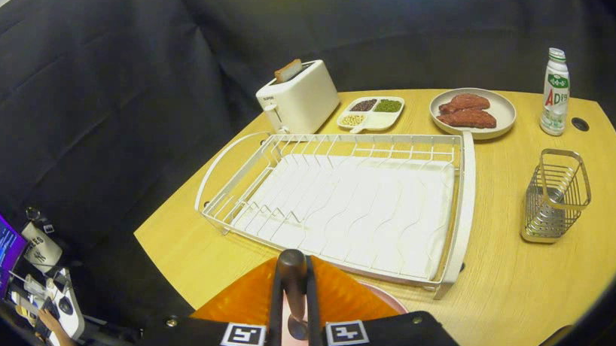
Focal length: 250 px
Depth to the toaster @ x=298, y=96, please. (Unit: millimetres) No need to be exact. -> 553 millimeters
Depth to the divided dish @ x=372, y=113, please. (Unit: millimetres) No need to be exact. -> 588 millimeters
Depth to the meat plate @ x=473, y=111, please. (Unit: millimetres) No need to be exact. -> 432 millimeters
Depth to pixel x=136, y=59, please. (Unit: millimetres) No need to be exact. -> 674 millimeters
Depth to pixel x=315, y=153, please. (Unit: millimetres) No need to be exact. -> 551 millimeters
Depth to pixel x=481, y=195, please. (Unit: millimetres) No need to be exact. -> 301 millimeters
